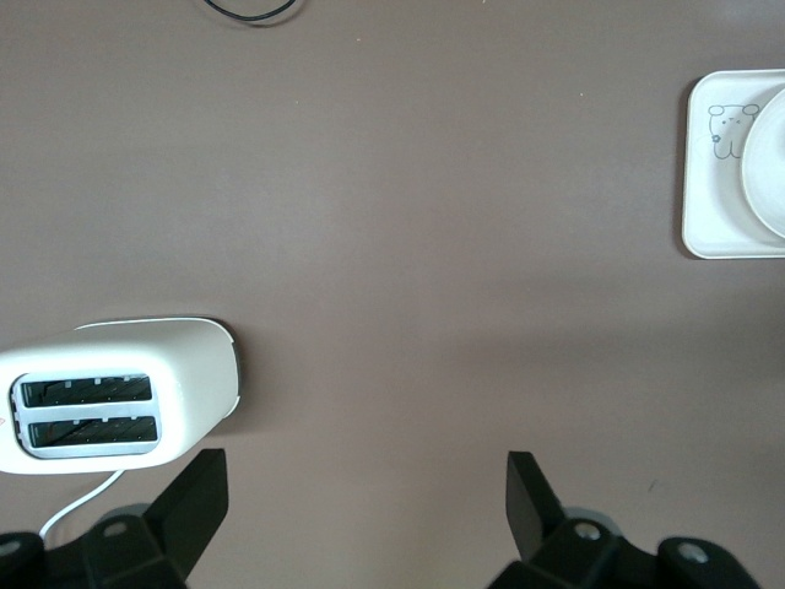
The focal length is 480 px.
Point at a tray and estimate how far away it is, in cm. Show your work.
Location: (720, 227)
Opposite edges: (733, 71), (733, 257)
Size in the image = 257 - 71 = 186 px
Actual size ≈ 22.2 cm
Distance from the camera = focal length * actual size / size in the image = 480 * 22.2 / 186 = 57.3 cm
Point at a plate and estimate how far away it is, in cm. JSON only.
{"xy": [764, 147], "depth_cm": 57.5}
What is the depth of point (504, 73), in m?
0.573
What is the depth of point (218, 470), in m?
0.145
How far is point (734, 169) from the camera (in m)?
0.579
